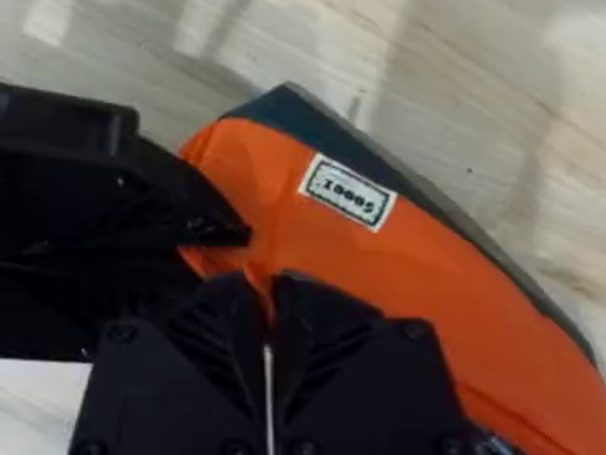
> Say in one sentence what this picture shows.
A black gripper is over an orange fabric item with dark edging and a small white label, lying on a pale surface.
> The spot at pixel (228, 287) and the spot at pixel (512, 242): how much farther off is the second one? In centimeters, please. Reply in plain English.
About 12.2 centimetres.
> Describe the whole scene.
An orange fabric item, which looks like a pouch or bag, lies on a pale, streaky surface that looks like wood. It has a dark teal and grey edge and a white label with dark lettering. Black gripper parts cover the left side and the bottom of the view.
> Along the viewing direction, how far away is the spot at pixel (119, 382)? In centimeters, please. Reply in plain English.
Depth: 12.5 centimetres.
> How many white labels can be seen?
There is one white label.
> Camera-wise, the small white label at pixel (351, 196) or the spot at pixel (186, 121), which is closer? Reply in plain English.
That would be the small white label at pixel (351, 196).
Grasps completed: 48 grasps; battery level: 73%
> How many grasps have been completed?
48 grasps have been completed.
